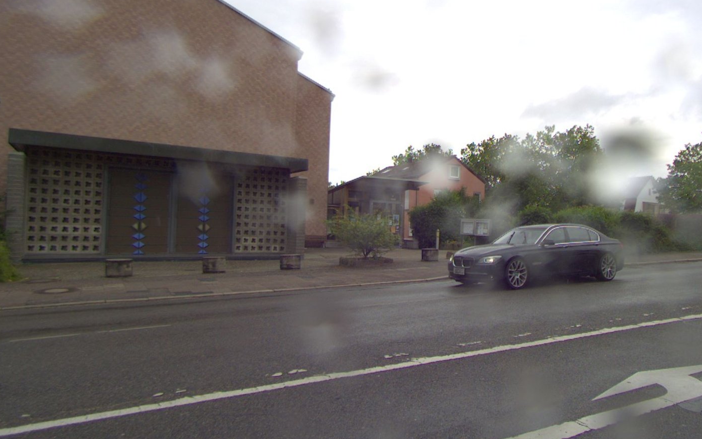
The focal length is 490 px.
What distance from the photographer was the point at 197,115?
23.2 metres

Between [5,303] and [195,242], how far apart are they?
1052 cm

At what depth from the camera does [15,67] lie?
20.2m

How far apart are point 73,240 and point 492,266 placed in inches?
563

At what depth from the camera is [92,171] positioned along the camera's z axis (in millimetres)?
18109

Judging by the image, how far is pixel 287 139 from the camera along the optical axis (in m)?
25.2

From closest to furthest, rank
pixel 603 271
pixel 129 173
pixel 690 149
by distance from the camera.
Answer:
pixel 603 271 < pixel 129 173 < pixel 690 149

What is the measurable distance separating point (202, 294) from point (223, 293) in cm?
43

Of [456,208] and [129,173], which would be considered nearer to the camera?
[129,173]

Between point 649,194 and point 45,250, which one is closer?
point 45,250

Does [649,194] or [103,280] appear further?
[649,194]

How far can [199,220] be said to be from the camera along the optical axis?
19.9m

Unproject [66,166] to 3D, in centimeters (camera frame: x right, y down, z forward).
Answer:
(-956, -176, 1782)

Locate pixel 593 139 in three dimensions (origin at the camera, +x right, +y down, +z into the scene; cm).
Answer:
(3173, -999, 6147)

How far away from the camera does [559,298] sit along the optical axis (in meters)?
8.60

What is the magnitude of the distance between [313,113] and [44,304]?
20.8 metres

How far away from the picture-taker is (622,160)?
45.9 m

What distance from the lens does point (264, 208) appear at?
68.4 feet

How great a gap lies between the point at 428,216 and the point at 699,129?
3921 cm

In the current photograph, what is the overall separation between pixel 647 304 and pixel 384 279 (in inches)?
252

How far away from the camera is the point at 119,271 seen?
1286cm

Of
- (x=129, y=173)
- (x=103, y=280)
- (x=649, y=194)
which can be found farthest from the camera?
(x=649, y=194)

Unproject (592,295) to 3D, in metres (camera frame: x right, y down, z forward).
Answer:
(4.50, 1.36, 8.80)
